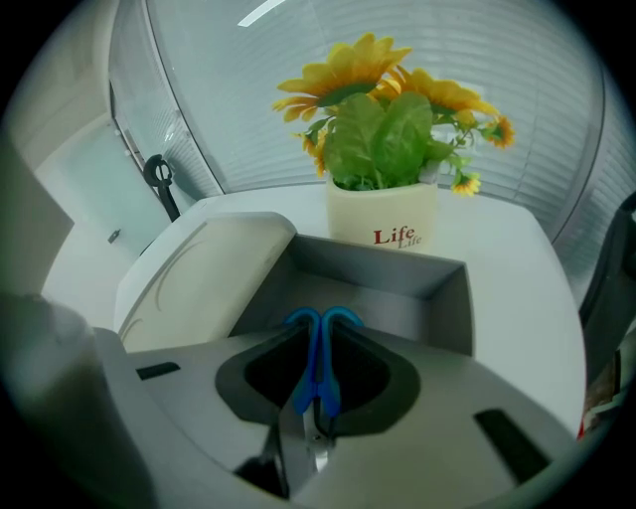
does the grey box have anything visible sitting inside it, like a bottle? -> No, the visible part of the box's interior looks empty.
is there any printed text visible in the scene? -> Yes, there's a printed word on the front of the pot.
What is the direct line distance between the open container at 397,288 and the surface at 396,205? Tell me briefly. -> 6.9 cm
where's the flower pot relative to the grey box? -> The flower pot is on the white table, just behind the grey box.
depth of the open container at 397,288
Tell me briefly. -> Somewhere near 11.7 cm.
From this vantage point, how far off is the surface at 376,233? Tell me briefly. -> That's 12.9 cm.
